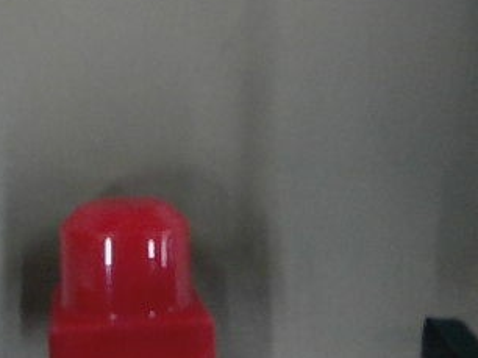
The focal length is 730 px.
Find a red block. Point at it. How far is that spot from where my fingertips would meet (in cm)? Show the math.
Where the fingertips would meet: at (197, 338), depth: about 16.0 cm
Red block: at (131, 327), depth: about 13.5 cm
Ahead = object depth - fingertip depth = 13.5 - 16.0 = -2.5 cm
Right of the fingertips: about -1.4 cm
Down from the fingertips: about -1.1 cm
Straight-line distance = sqrt(ahead^2 + right^2 + down^2) = sqrt((-2.5)^2 + (-1.4)^2 + (-1.1)^2) = 3.1 cm
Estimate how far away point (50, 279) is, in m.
0.165
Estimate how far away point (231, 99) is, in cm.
16.9
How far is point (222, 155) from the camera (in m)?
0.169
